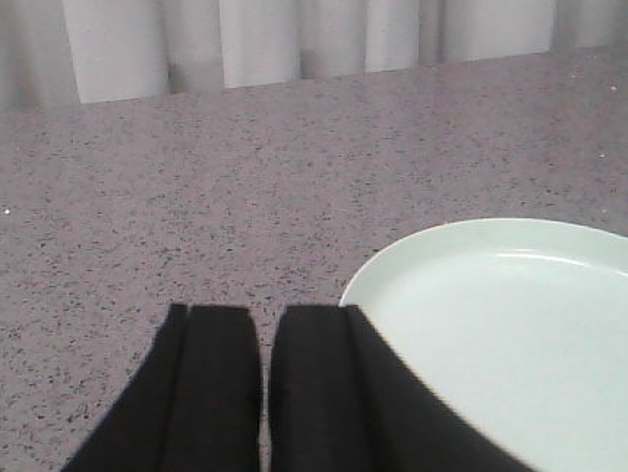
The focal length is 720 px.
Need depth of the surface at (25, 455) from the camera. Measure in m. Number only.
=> 0.307
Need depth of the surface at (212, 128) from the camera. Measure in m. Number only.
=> 0.567
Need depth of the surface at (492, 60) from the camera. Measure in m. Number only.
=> 0.657
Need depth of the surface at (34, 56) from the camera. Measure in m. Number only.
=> 0.640
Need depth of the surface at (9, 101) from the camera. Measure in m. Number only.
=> 0.633
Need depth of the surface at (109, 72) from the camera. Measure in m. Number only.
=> 0.615
